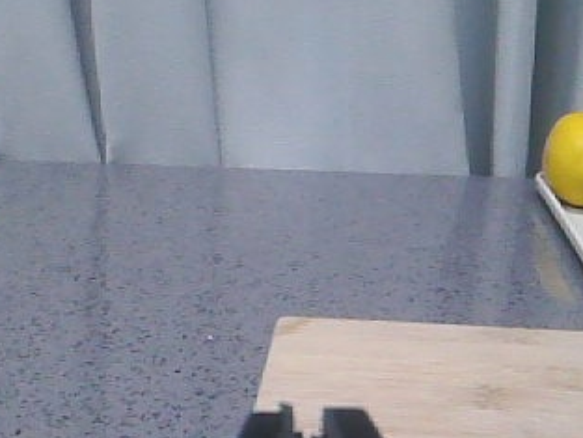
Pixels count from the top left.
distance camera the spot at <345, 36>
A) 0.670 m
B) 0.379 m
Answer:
A
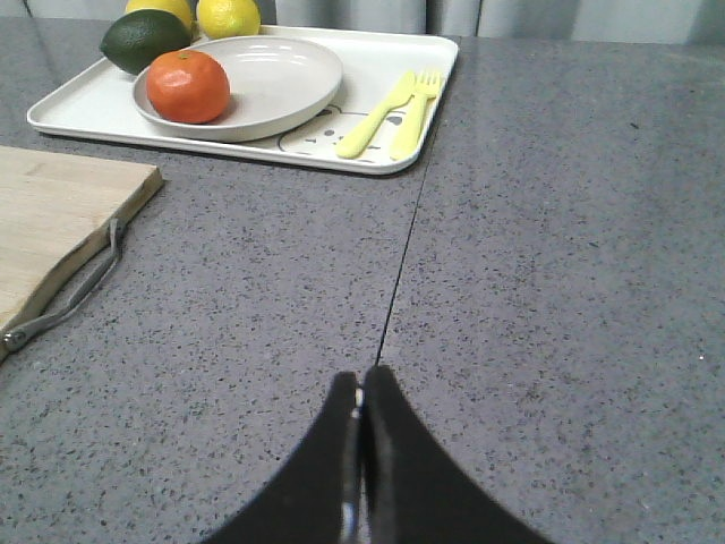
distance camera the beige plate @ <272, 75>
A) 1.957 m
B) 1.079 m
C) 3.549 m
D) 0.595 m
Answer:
D
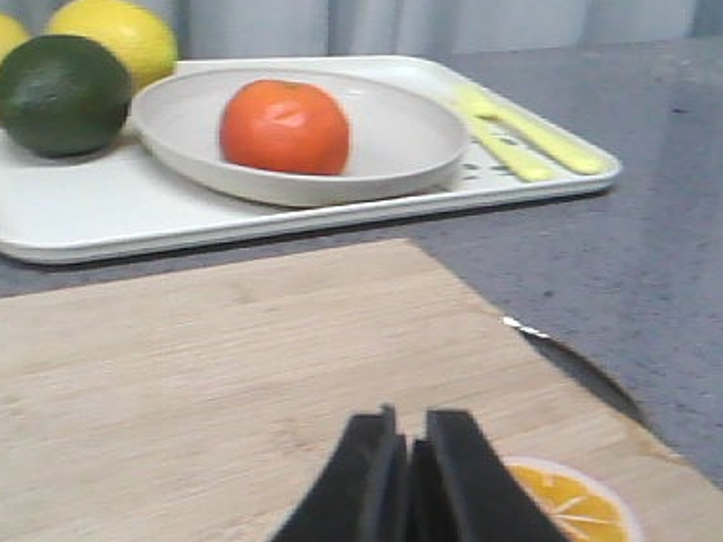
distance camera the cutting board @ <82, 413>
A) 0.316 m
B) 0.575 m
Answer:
A
